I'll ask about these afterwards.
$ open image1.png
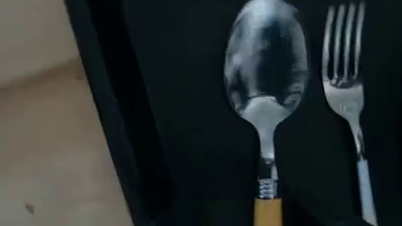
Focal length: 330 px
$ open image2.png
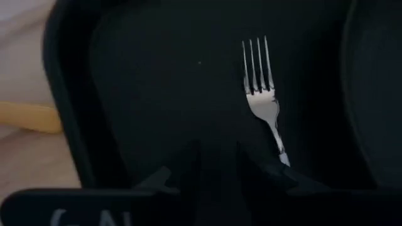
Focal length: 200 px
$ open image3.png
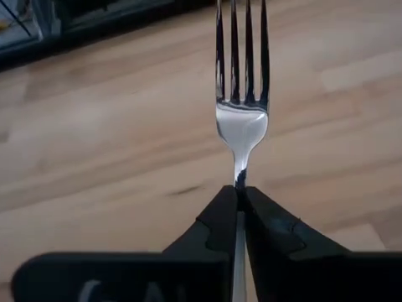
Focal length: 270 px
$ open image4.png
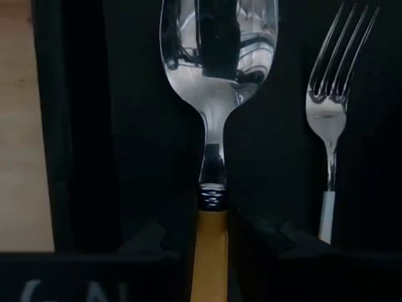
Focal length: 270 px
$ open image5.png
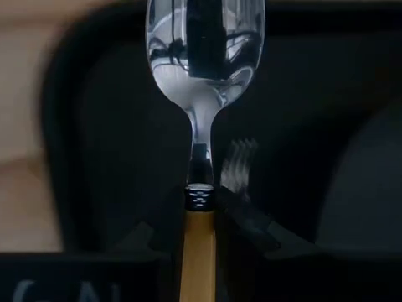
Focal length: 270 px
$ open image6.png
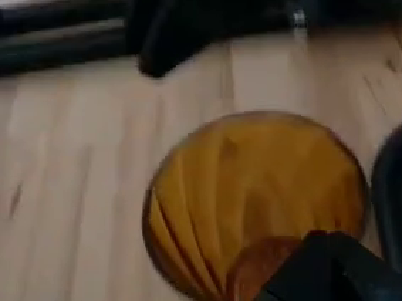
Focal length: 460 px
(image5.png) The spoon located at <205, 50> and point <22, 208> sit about 12.1 cm from each other.
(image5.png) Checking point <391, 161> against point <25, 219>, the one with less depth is point <25, 219>.
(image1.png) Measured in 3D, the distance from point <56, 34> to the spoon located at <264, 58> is 9.1 cm.
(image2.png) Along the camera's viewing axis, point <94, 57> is 13.3 cm out.
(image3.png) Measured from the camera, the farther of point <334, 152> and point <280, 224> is point <334, 152>.
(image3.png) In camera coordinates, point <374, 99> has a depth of 17.2 cm.
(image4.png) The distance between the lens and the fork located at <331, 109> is 11.8 cm.
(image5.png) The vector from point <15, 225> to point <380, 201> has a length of 28.4 cm.
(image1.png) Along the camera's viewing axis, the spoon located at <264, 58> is 14.6 cm out.
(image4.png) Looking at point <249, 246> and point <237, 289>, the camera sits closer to point <249, 246>.
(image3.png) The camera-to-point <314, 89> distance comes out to 18.9 cm.
